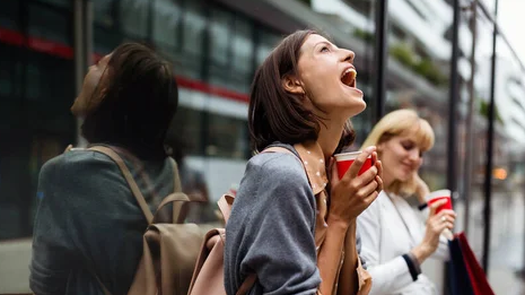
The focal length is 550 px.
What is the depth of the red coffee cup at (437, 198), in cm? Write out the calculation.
Edge pixels: (426, 201), (452, 201)
Real size: about 10.0 cm
Apparent size = 452 - 426 = 26 px
Distance from the camera = focal length * real size / apparent size = 550 * 10.0 / 26 = 211.5 cm
